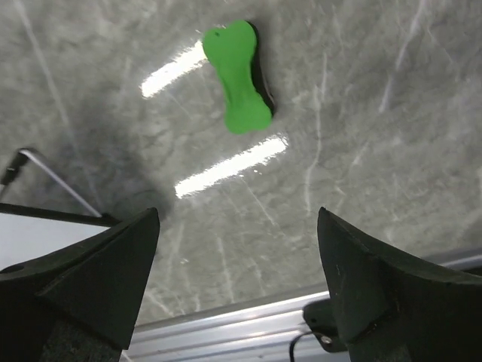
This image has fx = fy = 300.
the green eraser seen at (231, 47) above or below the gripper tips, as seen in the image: Above.
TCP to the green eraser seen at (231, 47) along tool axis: 11.2 cm.
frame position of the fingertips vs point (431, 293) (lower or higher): Higher.
